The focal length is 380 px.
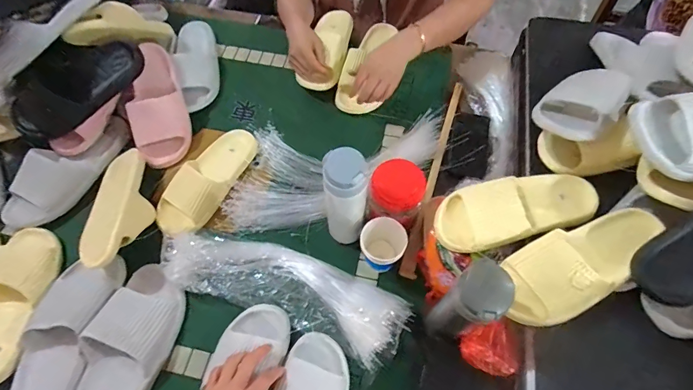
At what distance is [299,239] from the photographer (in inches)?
27.56

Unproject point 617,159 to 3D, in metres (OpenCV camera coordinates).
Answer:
(0.430, -0.057, 0.600)

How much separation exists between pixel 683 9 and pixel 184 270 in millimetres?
1152

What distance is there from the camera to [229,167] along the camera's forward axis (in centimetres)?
79.4

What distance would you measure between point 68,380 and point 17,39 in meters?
0.560

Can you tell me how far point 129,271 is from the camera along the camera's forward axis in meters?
0.635

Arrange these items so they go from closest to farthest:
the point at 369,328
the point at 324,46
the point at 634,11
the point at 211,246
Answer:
the point at 369,328, the point at 211,246, the point at 324,46, the point at 634,11

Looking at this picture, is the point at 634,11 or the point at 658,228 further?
the point at 634,11

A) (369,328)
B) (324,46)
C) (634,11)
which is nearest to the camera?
(369,328)

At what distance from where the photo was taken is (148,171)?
0.744 metres

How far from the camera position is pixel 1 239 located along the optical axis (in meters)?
0.664

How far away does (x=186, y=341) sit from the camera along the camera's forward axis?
0.607m

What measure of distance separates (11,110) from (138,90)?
234 mm

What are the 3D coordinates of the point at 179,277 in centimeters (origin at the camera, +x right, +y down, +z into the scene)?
(-27.6, 13.6, 62.6)

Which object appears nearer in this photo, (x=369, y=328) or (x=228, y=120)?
(x=369, y=328)

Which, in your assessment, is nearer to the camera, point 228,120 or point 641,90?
point 641,90

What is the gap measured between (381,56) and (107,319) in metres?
0.653

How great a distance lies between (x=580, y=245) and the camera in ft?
1.773

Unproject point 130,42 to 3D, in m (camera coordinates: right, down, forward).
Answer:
(-0.436, -0.307, 0.765)

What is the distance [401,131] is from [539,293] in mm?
442

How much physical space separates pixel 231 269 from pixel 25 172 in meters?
0.407

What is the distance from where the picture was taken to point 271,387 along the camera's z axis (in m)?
0.541

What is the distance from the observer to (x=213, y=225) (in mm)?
713
